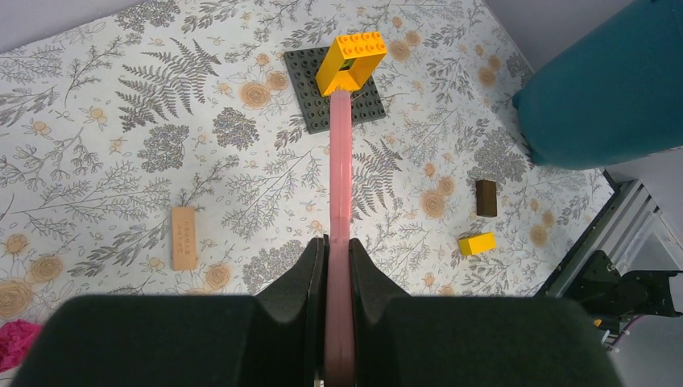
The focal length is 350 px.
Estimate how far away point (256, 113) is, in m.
0.482
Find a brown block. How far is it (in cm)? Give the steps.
Location: (487, 205)
Endpoints: (486, 181), (486, 216)
Span in the image = 216 − 181 = 35 px
Actual span ≈ 5.9 cm
Depth = focal length × actual span ÷ span in the image = 350 × 5.9 ÷ 35 = 59.0 cm
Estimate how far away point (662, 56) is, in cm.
40.9
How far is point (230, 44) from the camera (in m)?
0.489
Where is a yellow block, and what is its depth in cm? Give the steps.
Location: (478, 243)
Endpoints: (460, 248), (494, 240)
Span in the image = √((494 − 460)² + (248 − 240)²) = 35 px
Actual span ≈ 5.7 cm
Depth = focal length × actual span ÷ span in the image = 350 × 5.7 ÷ 35 = 57.0 cm
